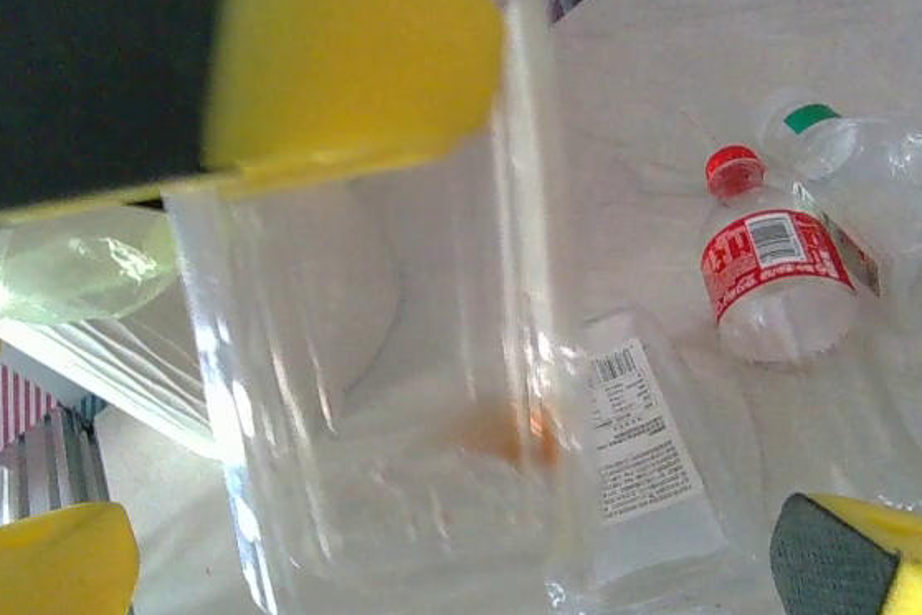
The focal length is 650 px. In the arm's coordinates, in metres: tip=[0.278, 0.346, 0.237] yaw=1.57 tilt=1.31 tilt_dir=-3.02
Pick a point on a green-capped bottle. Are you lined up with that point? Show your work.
Green-capped bottle: at (873, 171)
Where the gripper would land, going straight down: below the picture
Gap right in the picture ≈ 0.162 m
Gap up in the picture ≈ 0.245 m
Picture right, in the arm's axes = (cos(yaw), sin(yaw)) = (cos(1.57), sin(1.57)) = (0.001, 1.000)
Picture up, in the arm's axes = (-sin(yaw), cos(yaw)) = (-1.000, 0.001)
Move = gap right × picture right + gap up × picture up = 0.162 × (0.001, 1.000) + 0.245 × (-1.000, 0.001) = (-0.245, 0.162) m
Target = tip + move = (0.278, 0.346) + (-0.245, 0.162) = (0.033, 0.508) m
Distance to move = √((-0.245)² + 0.162²) = 0.294 m
Lined up (within 0.02 m)? 0.294 ≥ 0.02, so no
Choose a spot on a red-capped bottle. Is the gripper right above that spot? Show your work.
Red-capped bottle: at (769, 266)
Where the gripper would land, going straight down: below the picture
Gap right in the picture ≈ 0.088 m
Gap up in the picture ≈ 0.177 m
Picture right, in the arm's axes = (cos(yaw), sin(yaw)) = (cos(1.57), sin(1.57)) = (0.001, 1.000)
Picture up, in the arm's axes = (-sin(yaw), cos(yaw)) = (-1.000, 0.001)
Move = gap right × picture right + gap up × picture up = 0.088 × (0.001, 1.000) + 0.177 × (-1.000, 0.001) = (-0.177, 0.088) m
Target = tip + move = (0.278, 0.346) + (-0.177, 0.088) = (0.101, 0.434) m
Distance to move = √((-0.177)² + 0.088²) = 0.198 m
Lined up (within 0.02 m)? 0.198 ≥ 0.02, so no
